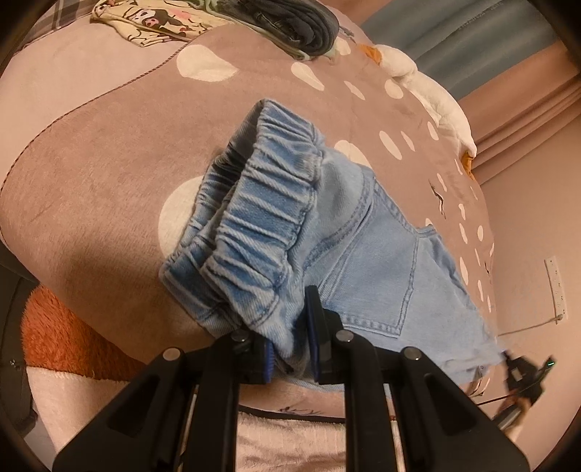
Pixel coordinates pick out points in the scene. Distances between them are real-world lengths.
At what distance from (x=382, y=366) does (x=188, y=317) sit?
89 millimetres

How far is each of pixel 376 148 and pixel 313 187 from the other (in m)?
0.269

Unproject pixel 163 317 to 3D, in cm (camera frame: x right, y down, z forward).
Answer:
(-6.1, 3.8, 9.0)

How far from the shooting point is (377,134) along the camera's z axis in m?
0.351

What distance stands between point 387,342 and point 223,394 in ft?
0.487

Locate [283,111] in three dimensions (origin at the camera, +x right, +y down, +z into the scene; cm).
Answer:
(-0.4, -6.9, 10.9)

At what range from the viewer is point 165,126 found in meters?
0.117

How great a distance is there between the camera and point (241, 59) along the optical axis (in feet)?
0.669

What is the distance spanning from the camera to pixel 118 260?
0.083 metres

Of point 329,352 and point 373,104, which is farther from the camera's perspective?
point 373,104

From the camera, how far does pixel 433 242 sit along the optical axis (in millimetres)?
258

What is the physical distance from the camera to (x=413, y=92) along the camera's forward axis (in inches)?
26.29

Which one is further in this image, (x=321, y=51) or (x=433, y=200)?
(x=433, y=200)

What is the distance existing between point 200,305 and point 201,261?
21 mm

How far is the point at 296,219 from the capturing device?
0.334 feet

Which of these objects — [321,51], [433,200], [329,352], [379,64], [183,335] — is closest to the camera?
[329,352]

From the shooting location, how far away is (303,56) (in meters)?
0.314
